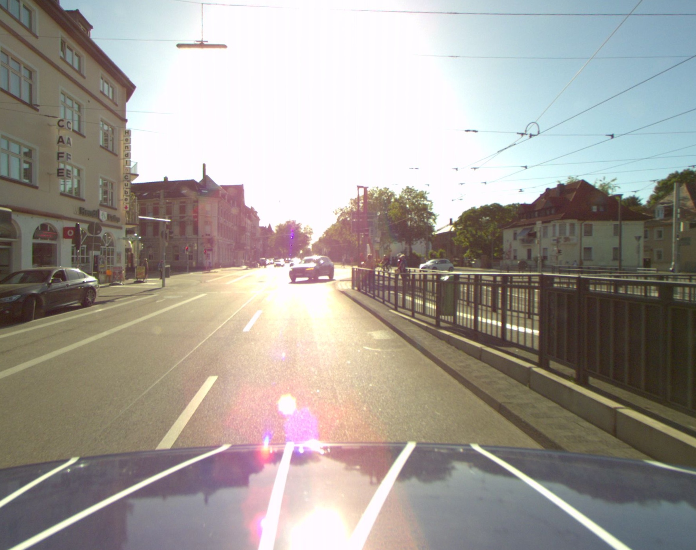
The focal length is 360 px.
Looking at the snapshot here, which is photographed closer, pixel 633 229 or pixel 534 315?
pixel 534 315

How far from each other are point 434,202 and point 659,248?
1430 inches

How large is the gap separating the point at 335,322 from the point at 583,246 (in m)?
57.6

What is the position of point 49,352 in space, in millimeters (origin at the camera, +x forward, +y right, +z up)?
(6069, -5727, -1498)

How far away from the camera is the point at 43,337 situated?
23.8 feet

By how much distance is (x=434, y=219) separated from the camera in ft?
267

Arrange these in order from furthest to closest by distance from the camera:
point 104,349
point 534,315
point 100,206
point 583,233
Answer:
point 583,233, point 100,206, point 104,349, point 534,315

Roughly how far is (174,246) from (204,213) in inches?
285

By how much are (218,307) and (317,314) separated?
3.98 m

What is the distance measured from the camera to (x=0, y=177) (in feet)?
43.2

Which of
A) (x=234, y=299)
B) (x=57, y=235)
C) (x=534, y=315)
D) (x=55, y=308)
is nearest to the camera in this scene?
(x=534, y=315)

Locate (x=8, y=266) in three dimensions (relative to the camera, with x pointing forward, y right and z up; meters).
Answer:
(14.01, -15.44, 0.37)

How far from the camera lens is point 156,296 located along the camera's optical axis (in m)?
15.8

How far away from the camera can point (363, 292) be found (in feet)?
46.7

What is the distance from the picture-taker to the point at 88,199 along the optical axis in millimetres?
19259

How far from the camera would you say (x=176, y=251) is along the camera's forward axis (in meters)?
53.7

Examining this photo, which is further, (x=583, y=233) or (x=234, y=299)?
(x=583, y=233)

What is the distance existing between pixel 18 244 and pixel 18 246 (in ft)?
0.21

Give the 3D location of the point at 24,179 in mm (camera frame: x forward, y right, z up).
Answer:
(14857, -15636, 4571)

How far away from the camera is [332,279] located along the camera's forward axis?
2583cm

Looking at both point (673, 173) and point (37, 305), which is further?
point (673, 173)

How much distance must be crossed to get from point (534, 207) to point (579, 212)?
28.8 feet

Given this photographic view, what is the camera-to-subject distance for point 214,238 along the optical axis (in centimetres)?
5388
